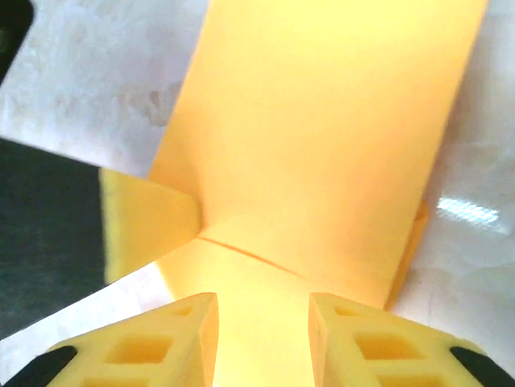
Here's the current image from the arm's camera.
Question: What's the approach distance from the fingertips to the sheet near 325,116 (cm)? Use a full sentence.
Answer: The approach-axis offset between the TCP and the sheet near 325,116 is 5.3 cm.

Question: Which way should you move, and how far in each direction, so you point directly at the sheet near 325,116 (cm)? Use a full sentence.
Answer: The gripper is lined up with the sheet near 325,116 once it moves 2.2 cm to the right and 3.6 cm up.

